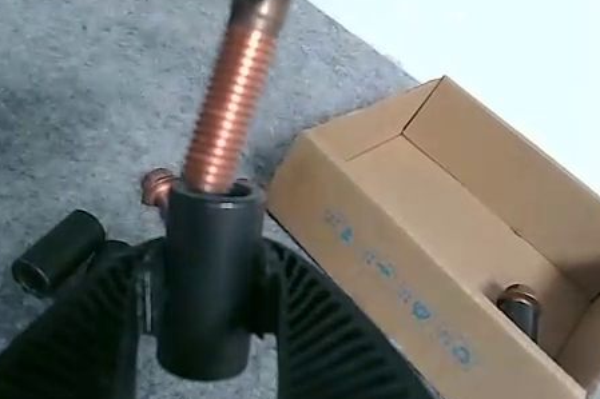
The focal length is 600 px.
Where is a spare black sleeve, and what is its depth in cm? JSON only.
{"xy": [59, 254], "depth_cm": 22.6}
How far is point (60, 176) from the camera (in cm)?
27.2
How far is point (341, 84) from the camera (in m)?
0.43
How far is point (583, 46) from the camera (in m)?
0.41
